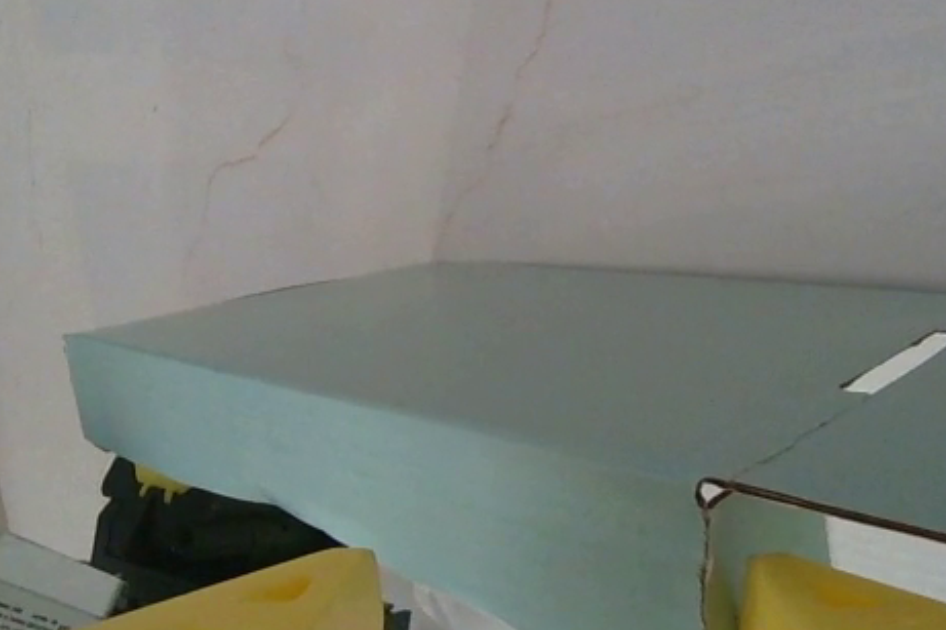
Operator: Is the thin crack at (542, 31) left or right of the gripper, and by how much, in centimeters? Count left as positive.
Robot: 0.6
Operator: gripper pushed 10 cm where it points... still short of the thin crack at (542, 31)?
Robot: Yes
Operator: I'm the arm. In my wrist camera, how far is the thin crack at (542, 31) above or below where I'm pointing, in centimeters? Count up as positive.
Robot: 3.2
